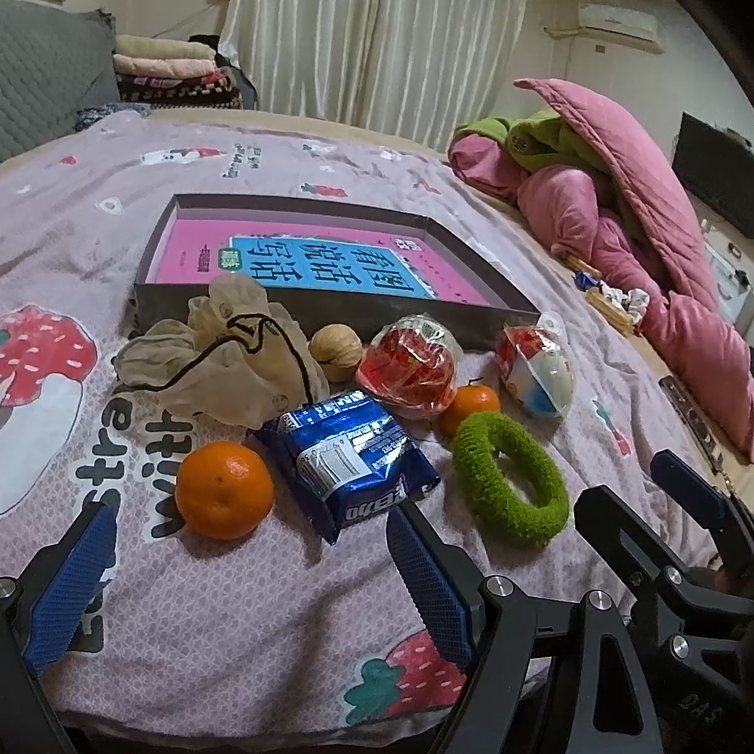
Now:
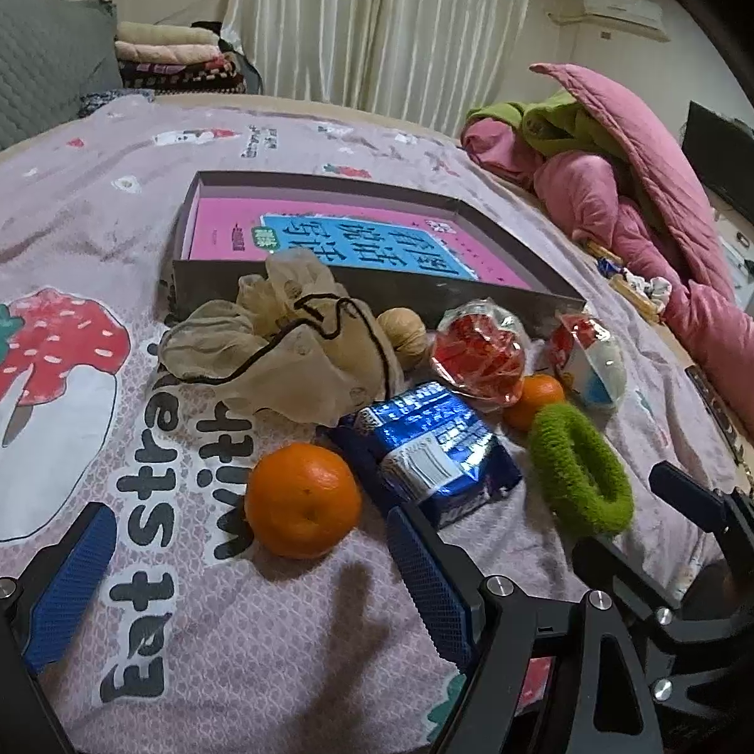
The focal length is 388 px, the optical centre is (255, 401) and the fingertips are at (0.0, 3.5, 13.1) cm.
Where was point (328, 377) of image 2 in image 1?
[252, 386]
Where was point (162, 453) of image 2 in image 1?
[115, 448]
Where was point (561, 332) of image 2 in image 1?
[505, 344]
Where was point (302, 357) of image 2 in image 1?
[227, 368]
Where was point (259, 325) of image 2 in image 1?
[200, 342]
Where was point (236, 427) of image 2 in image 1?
[178, 428]
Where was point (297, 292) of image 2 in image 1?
[228, 313]
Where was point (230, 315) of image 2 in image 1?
[176, 332]
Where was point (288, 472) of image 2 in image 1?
[208, 465]
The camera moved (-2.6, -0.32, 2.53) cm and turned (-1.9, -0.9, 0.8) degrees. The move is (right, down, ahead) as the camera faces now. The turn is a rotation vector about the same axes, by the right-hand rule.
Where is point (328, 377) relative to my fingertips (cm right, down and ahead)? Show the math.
In image 1: (252, 386)
Lens distortion: small
Without the rotation = (252, 386) rotated by (1.9, 0.9, -0.8) degrees = (258, 373)
Parallax in x = 258 - 328 = -70 px
Pixels from centre = 258 - 255 = 3 px
Depth = (focal length · move right - pixels from centre · move ahead) / parallax = (388 · (-2.6) - 3 · 2.53) / (-70) = (-1008.8 - 7.59) / (-70) = -1016.39 / (-70) = 14.5 cm
Right of the camera = (x - centre x) · depth / focal length = (328 - 255) · 14.5 / 388 = 2.7 cm
Down from the camera = (y - centre y) · depth / focal length = (377 - 401) · 14.5 / 388 = -0.9 cm
Offset = (right, down, depth) - fingertips = (2.7, -0.9, 14.5) - (0.0, 3.5, 13.1) = (2.7, -4.4, 1.4) cm
Between the fingers? no
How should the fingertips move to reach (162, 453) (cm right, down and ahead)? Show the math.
In image 1: (115, 448)
Lens distortion: too large to triangulate
Estimated depth ≈ 14.9 cm
Right of the camera = (x - centre x) · depth / focal length = (162 - 255) · 14.9 / 388 = -3.6 cm
Down from the camera = (y - centre y) · depth / focal length = (453 - 401) · 14.9 / 388 = 2.0 cm
Offset = (right, down, depth) - fingertips = (-3.6, 2.0, 14.9) - (0.0, 3.5, 13.1) = (-3.6, -1.5, 1.8) cm
Between the fingers? no
